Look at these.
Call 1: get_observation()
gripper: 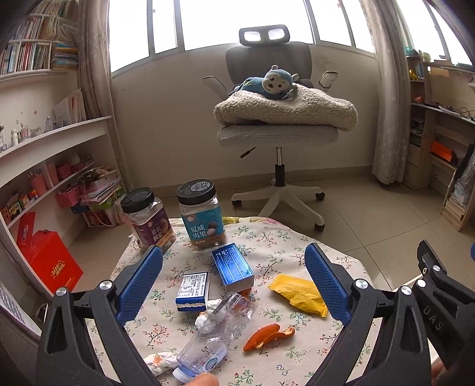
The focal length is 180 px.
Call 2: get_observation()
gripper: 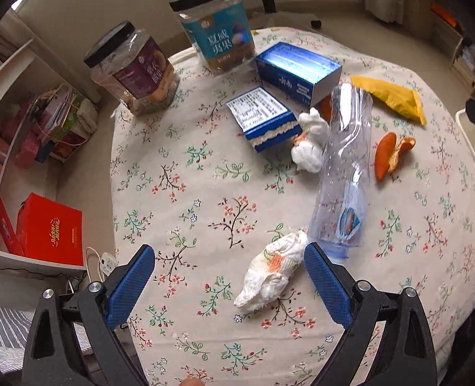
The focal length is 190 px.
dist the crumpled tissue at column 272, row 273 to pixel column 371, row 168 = 16 centimetres
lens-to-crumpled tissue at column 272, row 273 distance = 15 centimetres
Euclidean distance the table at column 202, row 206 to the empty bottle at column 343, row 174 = 15 centimetres
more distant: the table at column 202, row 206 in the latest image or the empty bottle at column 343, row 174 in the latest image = the table
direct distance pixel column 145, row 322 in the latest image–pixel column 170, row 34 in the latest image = 126 centimetres
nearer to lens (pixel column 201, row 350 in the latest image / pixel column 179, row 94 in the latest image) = pixel column 201, row 350 in the latest image
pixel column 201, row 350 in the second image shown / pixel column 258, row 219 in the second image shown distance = 17 centimetres
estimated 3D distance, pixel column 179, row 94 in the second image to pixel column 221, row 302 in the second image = 32 centimetres
